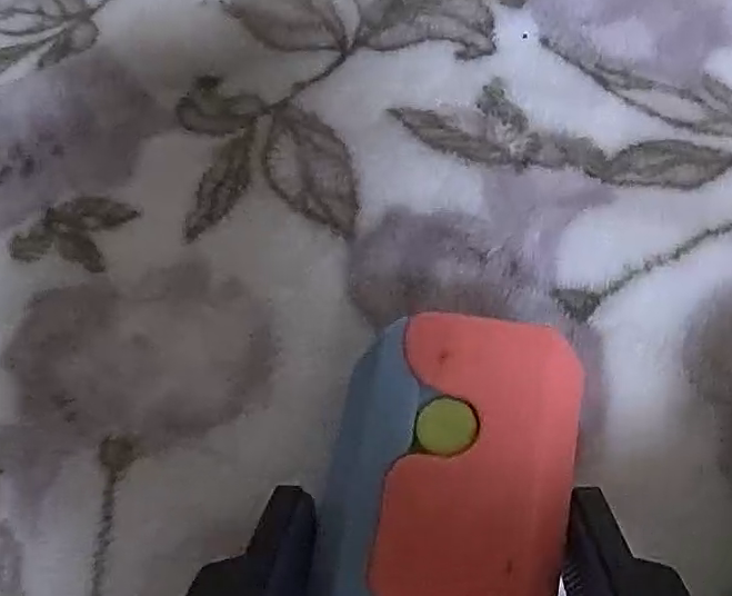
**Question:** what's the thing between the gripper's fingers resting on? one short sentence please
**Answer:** it's resting on a soft-looking fabric with a floral pattern.

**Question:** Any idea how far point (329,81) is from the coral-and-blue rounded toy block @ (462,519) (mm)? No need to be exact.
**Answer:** around 111mm

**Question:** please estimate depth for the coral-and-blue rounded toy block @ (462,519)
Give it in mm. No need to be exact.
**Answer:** around 103mm

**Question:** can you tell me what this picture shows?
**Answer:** a coral and blue object with a yellow-green round spot sits between two black gripper fingers over a pale fabric printed with purple flowers and leaves.

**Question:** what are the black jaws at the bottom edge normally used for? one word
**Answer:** gripping

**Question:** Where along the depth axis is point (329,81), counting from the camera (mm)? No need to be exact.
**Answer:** around 164mm

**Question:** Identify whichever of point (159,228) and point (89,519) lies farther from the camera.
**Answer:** point (159,228)

